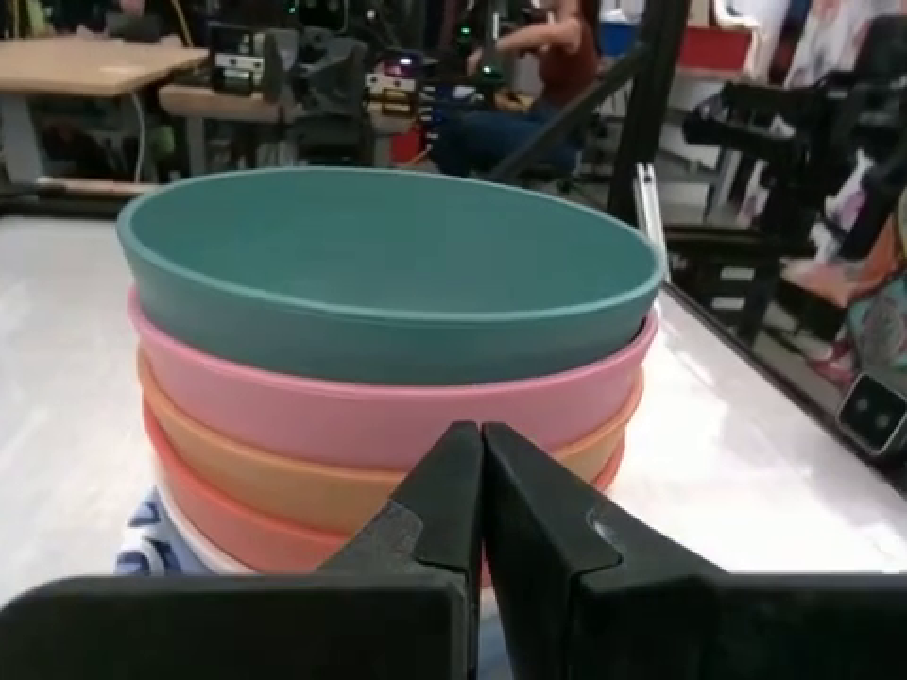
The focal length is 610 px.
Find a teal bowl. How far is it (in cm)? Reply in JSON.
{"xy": [346, 274], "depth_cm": 23.1}
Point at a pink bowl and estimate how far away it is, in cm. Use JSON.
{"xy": [333, 424], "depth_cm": 12.0}
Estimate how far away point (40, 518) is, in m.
0.289
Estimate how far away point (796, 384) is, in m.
0.470
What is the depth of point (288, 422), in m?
0.122
